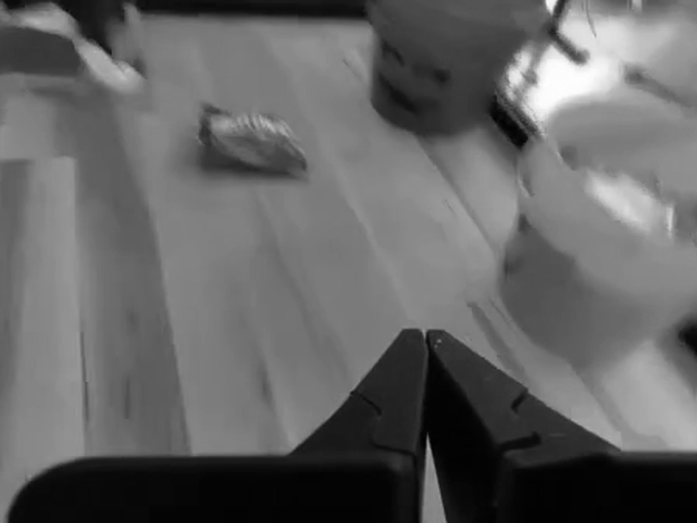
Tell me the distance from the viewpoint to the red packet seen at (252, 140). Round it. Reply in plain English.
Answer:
The red packet seen at (252, 140) is at a depth of 38 cm.
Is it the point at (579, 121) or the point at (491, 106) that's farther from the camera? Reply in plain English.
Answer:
Between the point at (579, 121) and the point at (491, 106), the one lying at greater depth is the point at (491, 106).
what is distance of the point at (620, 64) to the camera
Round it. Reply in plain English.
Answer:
The z-distance from the camera to the point at (620, 64) is 283 cm.
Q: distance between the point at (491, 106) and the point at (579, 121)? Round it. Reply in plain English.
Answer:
Straight-line distance, the point at (491, 106) to the point at (579, 121): 20 cm.
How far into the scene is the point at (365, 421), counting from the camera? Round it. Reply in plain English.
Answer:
The distance from the camera to the point at (365, 421) is 7 cm.
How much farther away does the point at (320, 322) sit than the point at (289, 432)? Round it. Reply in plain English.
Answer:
Behind the point at (289, 432), at a greater camera distance, sits the point at (320, 322), by 5 cm.
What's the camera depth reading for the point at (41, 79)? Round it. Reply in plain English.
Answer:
The point at (41, 79) lies at roughly 41 cm from the camera.
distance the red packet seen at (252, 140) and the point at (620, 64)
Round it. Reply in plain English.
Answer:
Taking depth into account, the red packet seen at (252, 140) and the point at (620, 64) are 315 cm apart.
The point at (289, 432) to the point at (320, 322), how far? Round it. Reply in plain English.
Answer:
The direct distance between the point at (289, 432) and the point at (320, 322) works out to 7 cm.
